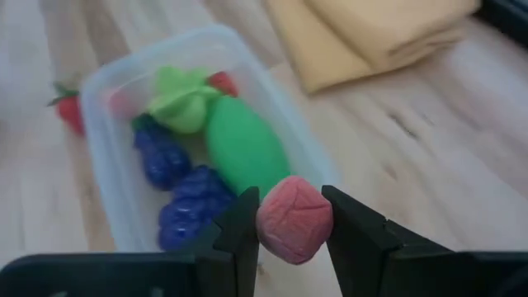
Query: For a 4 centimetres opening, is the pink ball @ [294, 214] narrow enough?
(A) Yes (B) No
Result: (A)
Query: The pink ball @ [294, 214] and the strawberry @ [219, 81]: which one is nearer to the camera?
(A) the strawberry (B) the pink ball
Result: (B)
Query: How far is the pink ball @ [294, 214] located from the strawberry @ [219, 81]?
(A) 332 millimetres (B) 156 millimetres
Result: (B)
